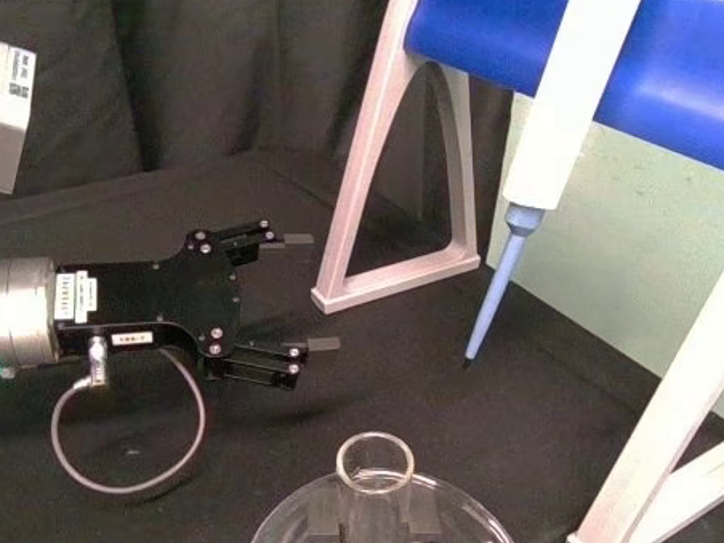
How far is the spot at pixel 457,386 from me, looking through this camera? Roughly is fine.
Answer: Its depth is about 46 cm.
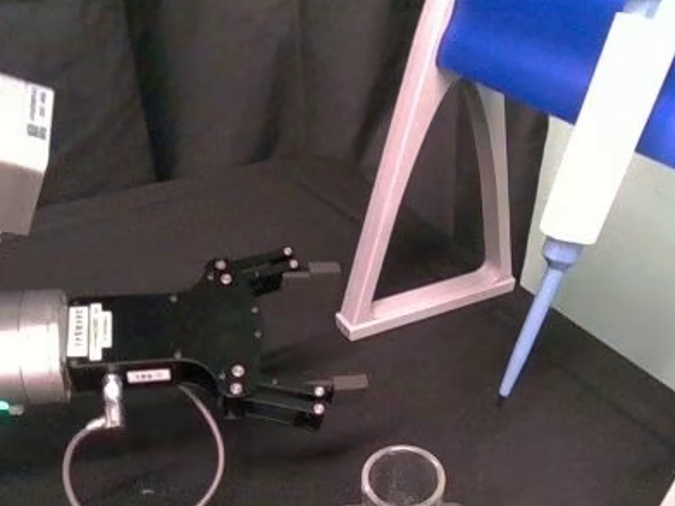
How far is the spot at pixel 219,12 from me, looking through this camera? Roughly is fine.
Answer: Its depth is about 73 cm.
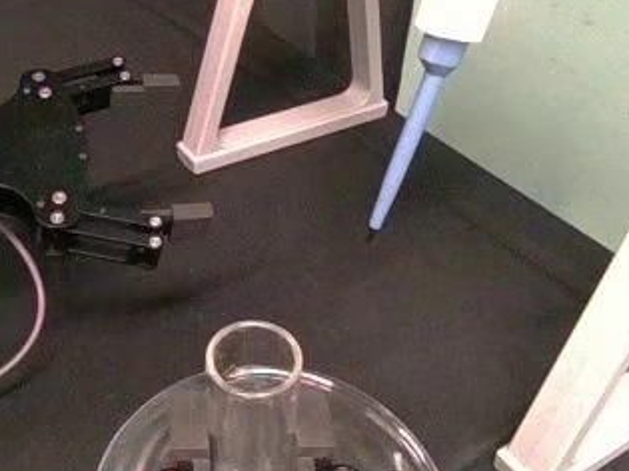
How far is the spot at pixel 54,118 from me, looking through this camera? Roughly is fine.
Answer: Its depth is about 34 cm.
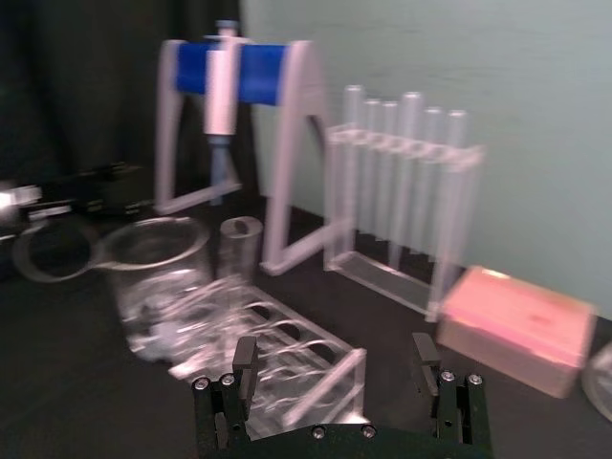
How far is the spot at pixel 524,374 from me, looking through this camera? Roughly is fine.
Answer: Its depth is about 34 cm.
